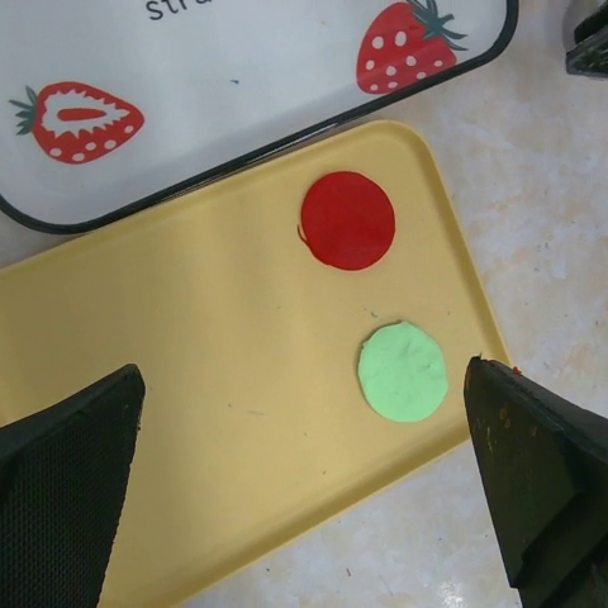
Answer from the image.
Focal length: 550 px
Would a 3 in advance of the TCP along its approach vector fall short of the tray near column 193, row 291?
Yes
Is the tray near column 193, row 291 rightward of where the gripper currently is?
No
